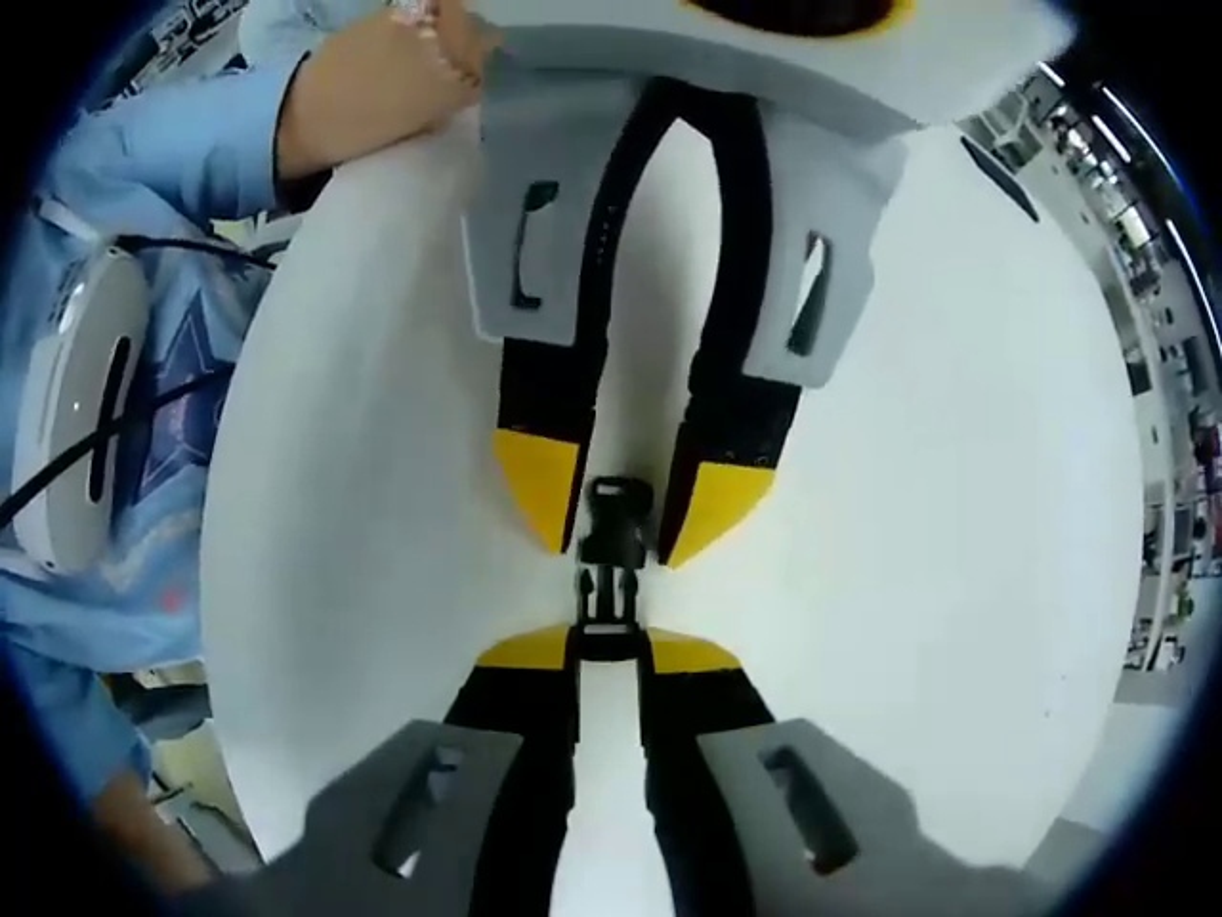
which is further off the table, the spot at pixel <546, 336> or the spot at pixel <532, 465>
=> The spot at pixel <546, 336>
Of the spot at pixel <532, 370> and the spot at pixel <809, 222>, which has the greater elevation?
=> The spot at pixel <809, 222>
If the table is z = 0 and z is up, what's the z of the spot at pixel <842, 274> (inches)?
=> 3.1 in
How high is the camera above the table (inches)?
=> 5.2 in
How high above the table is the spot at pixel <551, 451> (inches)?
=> 1.6 in
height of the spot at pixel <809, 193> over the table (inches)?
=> 3.5 in
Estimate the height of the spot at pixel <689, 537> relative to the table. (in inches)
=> 1.0 in
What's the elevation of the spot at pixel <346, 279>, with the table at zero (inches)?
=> 0.0 in
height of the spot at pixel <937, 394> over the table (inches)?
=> 0.0 in
